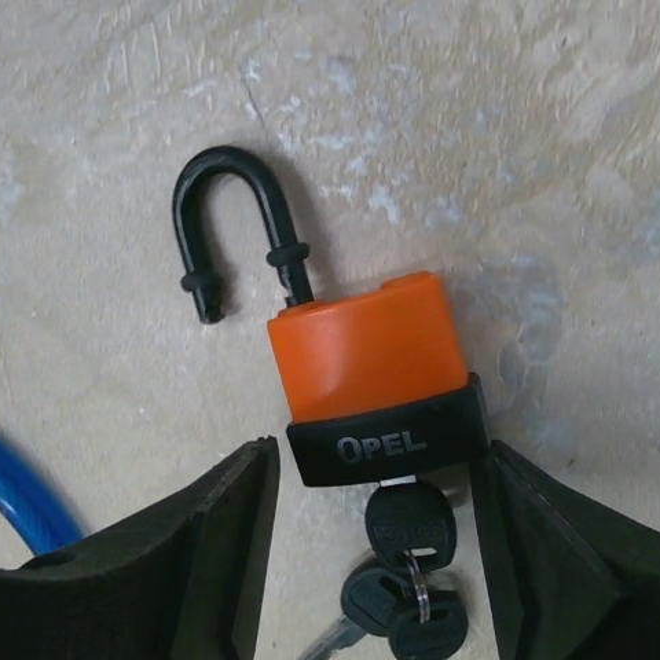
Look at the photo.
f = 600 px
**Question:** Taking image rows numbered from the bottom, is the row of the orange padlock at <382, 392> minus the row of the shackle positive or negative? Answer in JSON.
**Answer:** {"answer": "negative"}

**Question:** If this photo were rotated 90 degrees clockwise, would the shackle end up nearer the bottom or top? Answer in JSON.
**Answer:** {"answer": "top"}

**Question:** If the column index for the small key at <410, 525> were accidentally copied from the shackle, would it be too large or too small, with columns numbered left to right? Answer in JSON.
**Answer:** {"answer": "too small"}

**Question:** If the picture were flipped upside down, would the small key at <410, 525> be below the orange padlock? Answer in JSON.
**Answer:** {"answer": "no"}

